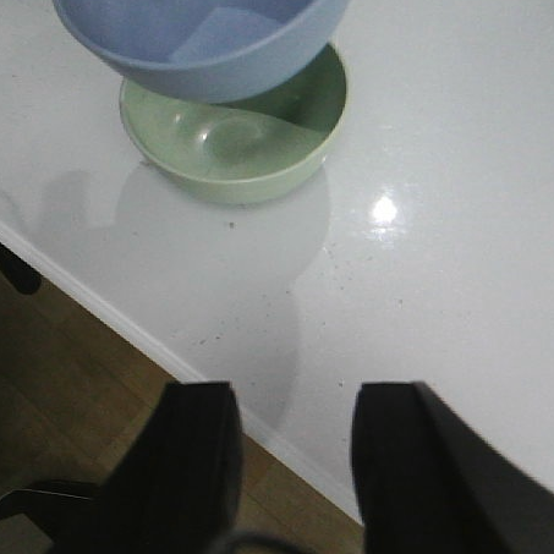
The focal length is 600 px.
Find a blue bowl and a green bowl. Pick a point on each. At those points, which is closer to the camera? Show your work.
Blue bowl: at (208, 44), depth: about 34.4 cm
Green bowl: at (246, 151), depth: about 39.9 cm
Depths: 34.4 < 39.9
Answer: blue bowl
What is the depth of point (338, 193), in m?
0.39
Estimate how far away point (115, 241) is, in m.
0.38
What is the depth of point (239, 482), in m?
0.11
